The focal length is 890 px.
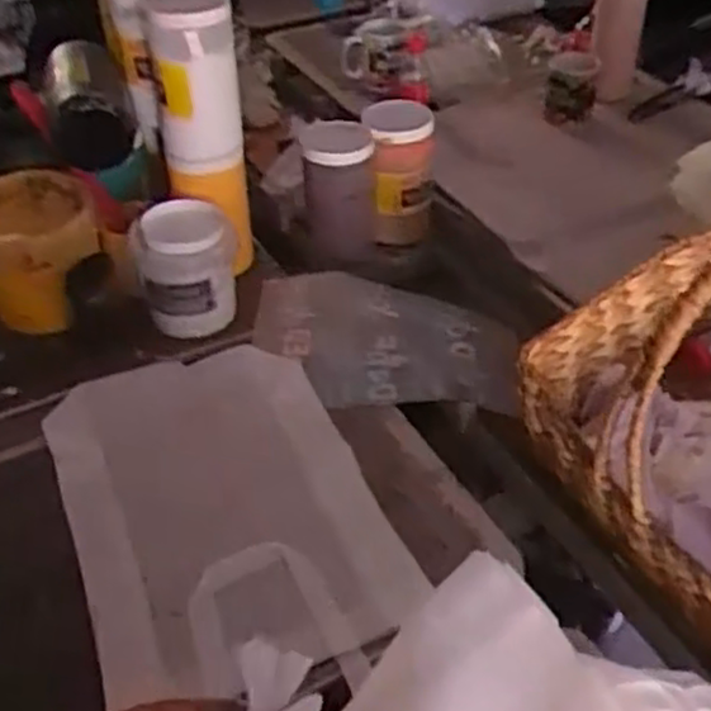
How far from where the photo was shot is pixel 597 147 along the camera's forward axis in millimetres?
1455

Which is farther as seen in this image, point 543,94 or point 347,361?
point 543,94

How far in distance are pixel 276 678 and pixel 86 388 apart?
539 millimetres

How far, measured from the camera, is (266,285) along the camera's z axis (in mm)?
1143

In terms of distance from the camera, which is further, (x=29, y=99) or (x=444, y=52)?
(x=444, y=52)

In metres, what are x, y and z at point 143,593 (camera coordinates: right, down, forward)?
(-0.190, 0.213, 0.796)

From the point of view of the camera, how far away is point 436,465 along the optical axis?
938 mm

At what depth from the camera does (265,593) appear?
803 millimetres

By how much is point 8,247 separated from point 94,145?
0.156m

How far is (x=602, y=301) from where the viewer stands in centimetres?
87.9

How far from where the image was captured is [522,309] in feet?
3.980

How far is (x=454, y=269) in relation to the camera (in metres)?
1.253

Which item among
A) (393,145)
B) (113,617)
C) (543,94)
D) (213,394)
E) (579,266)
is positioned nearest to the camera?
(113,617)

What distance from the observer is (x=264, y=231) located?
1.332 meters

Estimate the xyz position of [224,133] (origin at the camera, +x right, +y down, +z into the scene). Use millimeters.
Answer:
(-155, -263, 1074)

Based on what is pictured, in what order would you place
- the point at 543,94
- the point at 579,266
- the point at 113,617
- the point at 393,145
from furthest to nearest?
1. the point at 543,94
2. the point at 579,266
3. the point at 393,145
4. the point at 113,617

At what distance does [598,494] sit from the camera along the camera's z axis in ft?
2.676

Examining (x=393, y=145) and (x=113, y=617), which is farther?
(x=393, y=145)

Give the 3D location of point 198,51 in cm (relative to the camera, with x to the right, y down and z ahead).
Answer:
(-16.6, -32.1, 95.9)

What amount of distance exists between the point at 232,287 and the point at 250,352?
0.105 m

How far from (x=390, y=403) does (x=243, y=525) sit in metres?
0.232

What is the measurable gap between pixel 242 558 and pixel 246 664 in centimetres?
28.8

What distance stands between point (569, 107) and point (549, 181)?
0.858 feet
